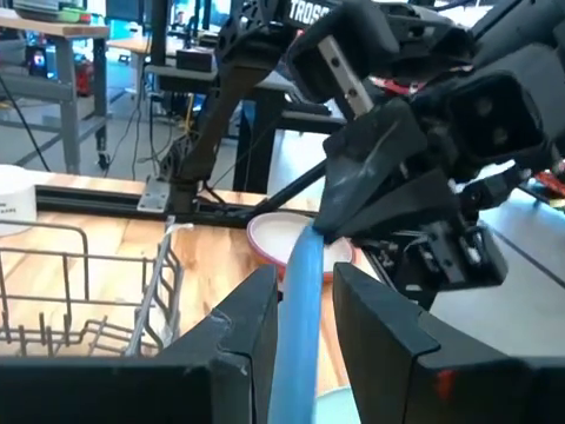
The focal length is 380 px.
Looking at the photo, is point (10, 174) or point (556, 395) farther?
point (10, 174)

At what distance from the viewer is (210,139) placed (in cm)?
64.1

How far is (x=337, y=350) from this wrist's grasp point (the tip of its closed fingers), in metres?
0.429

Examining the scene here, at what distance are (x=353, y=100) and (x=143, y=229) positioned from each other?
0.562 metres

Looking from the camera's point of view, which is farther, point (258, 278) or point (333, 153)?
point (333, 153)

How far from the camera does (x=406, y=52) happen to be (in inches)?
10.78

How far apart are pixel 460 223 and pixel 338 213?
95 millimetres

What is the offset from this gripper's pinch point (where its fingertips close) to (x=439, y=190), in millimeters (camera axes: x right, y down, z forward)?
(78, -32, 98)

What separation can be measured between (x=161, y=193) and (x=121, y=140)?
2.798m

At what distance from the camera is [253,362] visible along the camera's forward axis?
6.6cm

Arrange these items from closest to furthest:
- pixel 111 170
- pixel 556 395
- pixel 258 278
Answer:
pixel 556 395 < pixel 258 278 < pixel 111 170

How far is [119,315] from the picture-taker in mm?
485

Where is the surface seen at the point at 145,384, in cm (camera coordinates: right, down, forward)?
(-1.3, 1.6, 3.5)

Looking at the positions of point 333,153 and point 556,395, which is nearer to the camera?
point 556,395

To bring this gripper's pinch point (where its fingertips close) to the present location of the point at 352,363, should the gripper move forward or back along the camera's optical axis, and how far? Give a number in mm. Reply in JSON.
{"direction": "back", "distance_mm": 21}

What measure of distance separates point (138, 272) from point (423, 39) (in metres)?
0.488

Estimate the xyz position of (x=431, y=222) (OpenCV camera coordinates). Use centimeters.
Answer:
(8.5, 0.6, 22.0)

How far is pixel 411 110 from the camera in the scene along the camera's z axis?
20.2 cm

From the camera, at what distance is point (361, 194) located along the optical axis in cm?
19.0

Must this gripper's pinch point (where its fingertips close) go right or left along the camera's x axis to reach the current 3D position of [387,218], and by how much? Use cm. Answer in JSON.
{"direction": "right", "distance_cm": 4.7}

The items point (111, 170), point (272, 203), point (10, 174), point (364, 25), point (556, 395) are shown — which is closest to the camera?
point (556, 395)

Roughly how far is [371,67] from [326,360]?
37.8 centimetres

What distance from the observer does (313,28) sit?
8.60 inches

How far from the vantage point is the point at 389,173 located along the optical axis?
0.200 metres

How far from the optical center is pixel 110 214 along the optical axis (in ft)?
2.335

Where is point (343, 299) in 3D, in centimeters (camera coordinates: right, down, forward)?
(1.5, 2.2, 9.5)

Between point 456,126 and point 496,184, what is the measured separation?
710 millimetres
